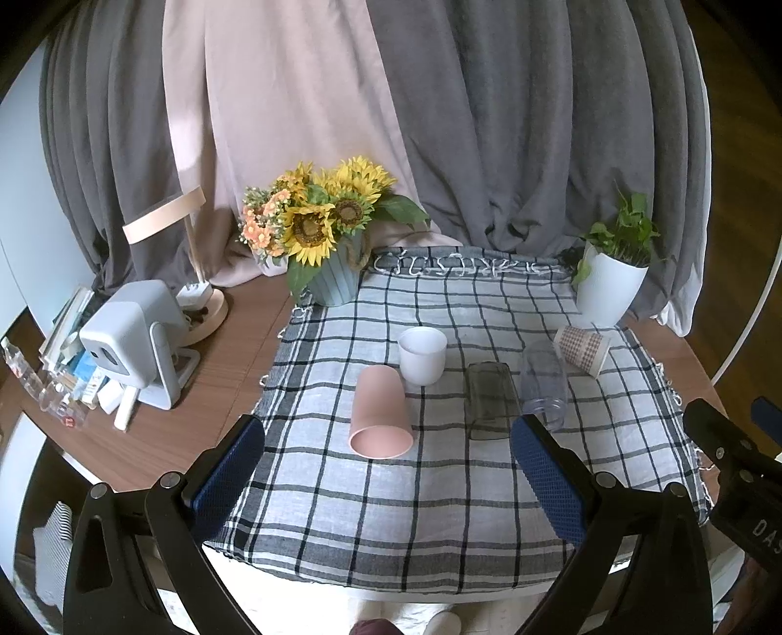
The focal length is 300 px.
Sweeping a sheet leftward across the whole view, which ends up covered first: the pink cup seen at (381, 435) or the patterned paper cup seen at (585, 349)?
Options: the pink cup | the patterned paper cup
the patterned paper cup
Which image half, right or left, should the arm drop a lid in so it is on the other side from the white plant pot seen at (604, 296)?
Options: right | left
left
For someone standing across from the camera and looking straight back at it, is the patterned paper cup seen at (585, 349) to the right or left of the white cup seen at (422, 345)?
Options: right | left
left
